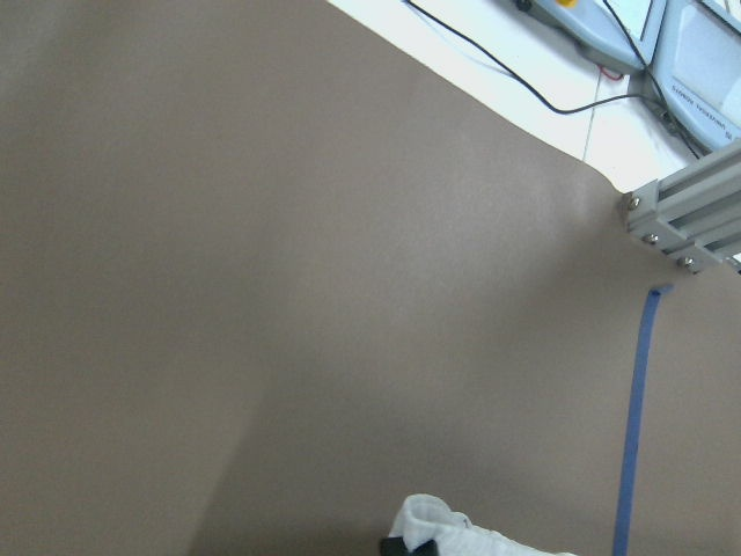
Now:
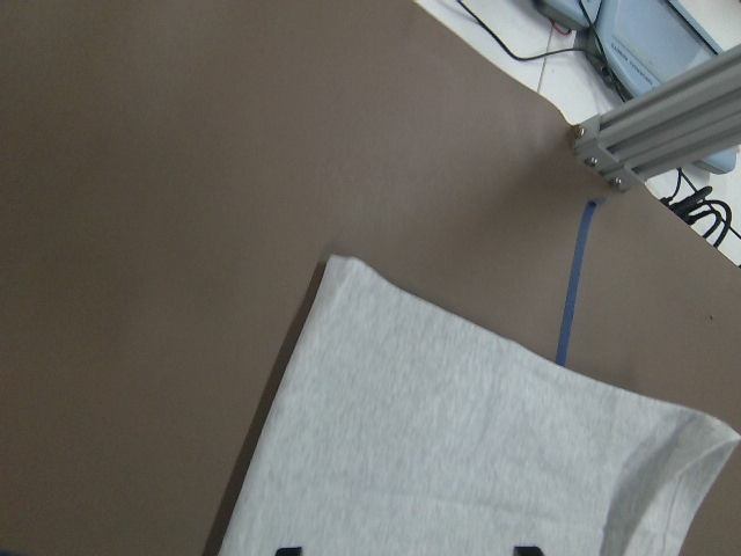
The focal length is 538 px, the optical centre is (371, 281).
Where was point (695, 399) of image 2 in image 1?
out of view
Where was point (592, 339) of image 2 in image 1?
[664, 475]
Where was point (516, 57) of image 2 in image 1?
[559, 110]
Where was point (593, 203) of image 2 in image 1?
[656, 292]
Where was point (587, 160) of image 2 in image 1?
[645, 237]
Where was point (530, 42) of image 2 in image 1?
[574, 92]
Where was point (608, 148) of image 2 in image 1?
[671, 222]
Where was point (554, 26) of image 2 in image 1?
[602, 71]
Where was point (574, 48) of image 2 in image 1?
[628, 94]
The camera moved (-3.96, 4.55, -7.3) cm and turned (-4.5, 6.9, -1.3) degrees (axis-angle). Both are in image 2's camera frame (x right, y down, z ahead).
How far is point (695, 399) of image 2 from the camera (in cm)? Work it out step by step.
In image 1: out of view, so can't triangulate
Estimated depth ≈ 46.4 cm
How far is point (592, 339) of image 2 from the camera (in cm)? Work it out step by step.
In image 1: (664, 475)
Lens distortion: small
With the camera's turn undone = (664, 475) rotated by (4.5, -6.9, 1.3) degrees = (575, 425)
Disparity in y = 425 − 339 = 86 px
Pixels from centre = 425 − 281 = 144 px
Depth = (focal length × move down − pixels from centre × move ahead) ÷ disparity = (538 × 4.55 − 144 × (-7.3)) ÷ 86 = (2447.9 − (-1051.2)) ÷ 86 = 3499.1 ÷ 86 = 40.7 cm
